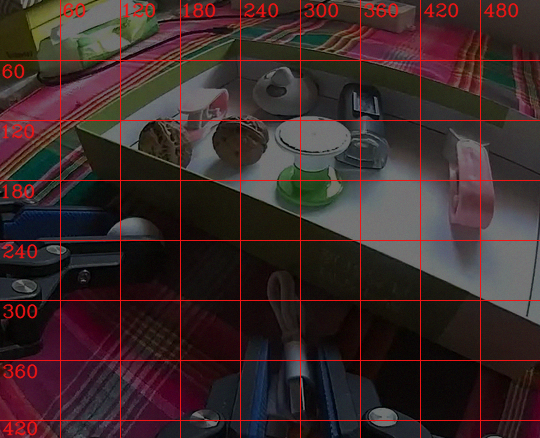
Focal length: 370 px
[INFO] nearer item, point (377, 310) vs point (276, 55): Point (377, 310)
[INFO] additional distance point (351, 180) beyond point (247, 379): 0.10 meters
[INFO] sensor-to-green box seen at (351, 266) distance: 0.12 meters
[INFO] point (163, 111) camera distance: 0.24 meters
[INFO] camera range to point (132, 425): 0.11 meters
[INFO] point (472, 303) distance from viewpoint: 0.10 meters
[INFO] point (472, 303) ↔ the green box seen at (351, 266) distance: 0.04 meters
